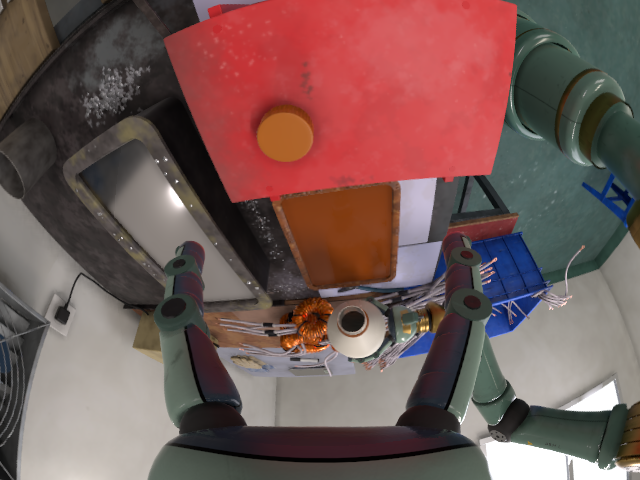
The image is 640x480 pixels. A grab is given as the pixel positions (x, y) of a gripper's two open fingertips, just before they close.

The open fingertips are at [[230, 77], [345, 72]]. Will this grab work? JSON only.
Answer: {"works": false, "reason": "misses"}

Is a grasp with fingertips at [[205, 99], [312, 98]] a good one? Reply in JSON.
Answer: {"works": false, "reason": "slips"}

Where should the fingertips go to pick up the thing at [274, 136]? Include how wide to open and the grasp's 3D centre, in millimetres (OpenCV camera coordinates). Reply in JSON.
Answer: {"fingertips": [[245, 121], [328, 138]], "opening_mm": 60, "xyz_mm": [-23, -77, 170]}

